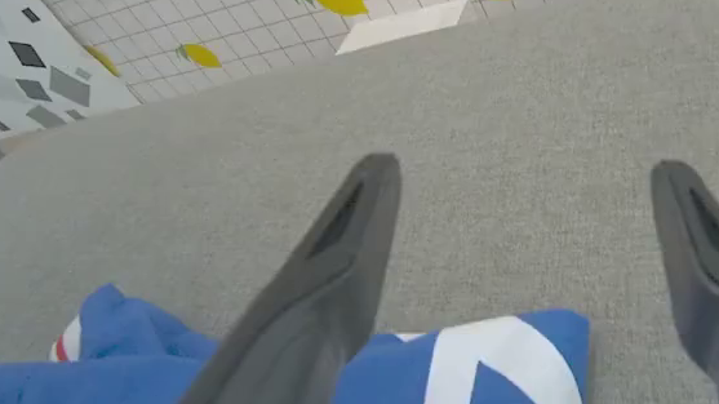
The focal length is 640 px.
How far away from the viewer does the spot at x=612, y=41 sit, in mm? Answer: Approximately 323mm
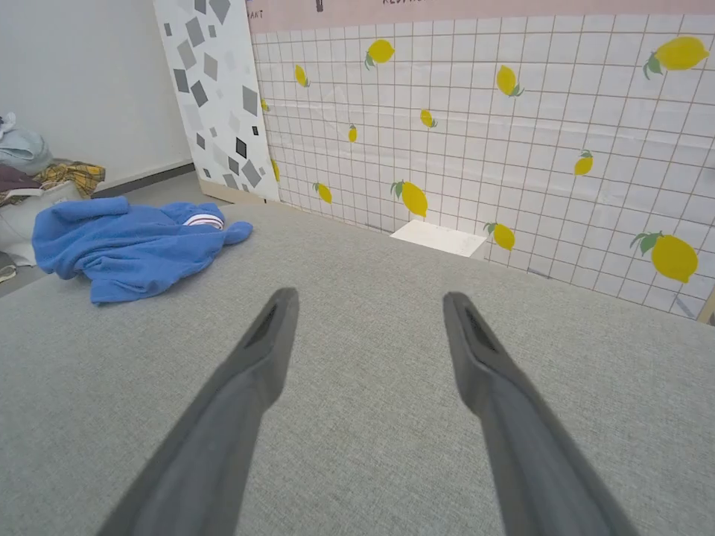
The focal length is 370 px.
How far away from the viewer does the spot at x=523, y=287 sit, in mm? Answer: Approximately 382mm
